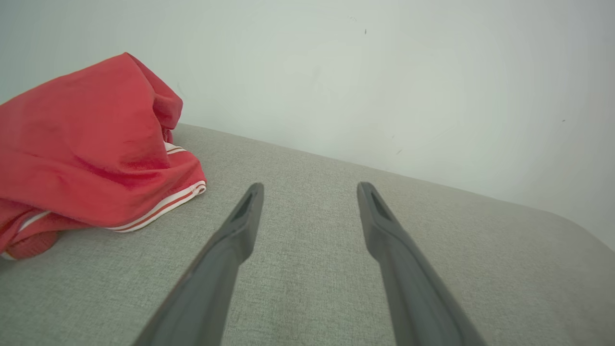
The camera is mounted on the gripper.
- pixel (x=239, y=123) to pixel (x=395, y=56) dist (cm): 42.3
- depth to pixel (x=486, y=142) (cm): 61.8
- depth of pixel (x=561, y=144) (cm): 60.9
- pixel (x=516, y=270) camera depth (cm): 29.3
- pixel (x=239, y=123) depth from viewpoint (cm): 62.8
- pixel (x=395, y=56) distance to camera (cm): 53.6
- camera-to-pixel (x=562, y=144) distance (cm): 60.9
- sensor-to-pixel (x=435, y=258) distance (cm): 27.9
